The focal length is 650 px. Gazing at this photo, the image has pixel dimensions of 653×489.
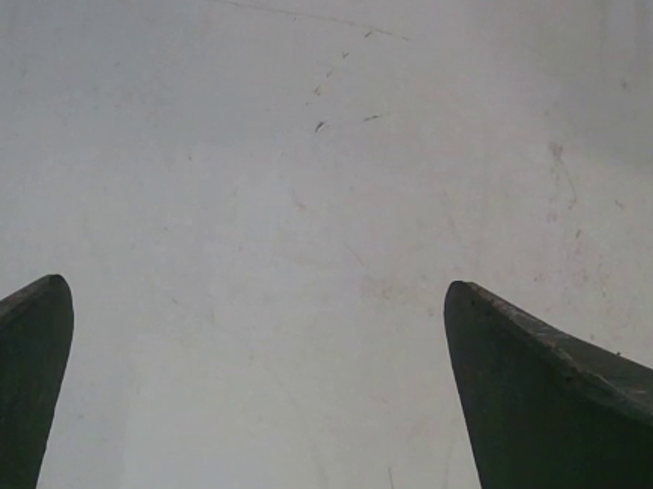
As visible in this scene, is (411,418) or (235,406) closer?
(235,406)

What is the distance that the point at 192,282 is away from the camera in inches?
12.61

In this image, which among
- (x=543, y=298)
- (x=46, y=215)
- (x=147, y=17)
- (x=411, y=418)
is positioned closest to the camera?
(x=46, y=215)

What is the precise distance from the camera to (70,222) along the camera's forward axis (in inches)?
11.78

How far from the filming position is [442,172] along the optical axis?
1.233ft

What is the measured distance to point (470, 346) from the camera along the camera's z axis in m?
0.135

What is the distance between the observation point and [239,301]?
1.080 ft

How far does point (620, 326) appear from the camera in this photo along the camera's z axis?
16.47 inches

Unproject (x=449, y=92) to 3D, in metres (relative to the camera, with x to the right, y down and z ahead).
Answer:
(0.070, -0.088, 0.380)

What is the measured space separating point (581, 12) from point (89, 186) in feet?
1.044

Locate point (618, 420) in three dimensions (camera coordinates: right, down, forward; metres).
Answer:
(0.034, 0.021, 0.081)

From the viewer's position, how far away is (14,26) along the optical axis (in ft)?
0.957

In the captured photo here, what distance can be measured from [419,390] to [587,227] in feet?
0.487

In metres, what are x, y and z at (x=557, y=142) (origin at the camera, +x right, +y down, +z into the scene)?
(0.138, -0.062, 0.407)

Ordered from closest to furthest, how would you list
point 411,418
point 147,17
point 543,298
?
point 147,17, point 411,418, point 543,298

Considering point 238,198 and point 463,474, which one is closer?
point 238,198

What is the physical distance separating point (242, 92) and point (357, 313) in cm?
13.2

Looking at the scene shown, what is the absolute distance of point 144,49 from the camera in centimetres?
31.5

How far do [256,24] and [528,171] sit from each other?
18.2cm

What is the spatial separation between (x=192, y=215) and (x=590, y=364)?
248 mm

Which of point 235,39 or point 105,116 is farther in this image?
point 235,39

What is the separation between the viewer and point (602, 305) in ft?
1.358

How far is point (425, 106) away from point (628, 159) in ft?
0.477
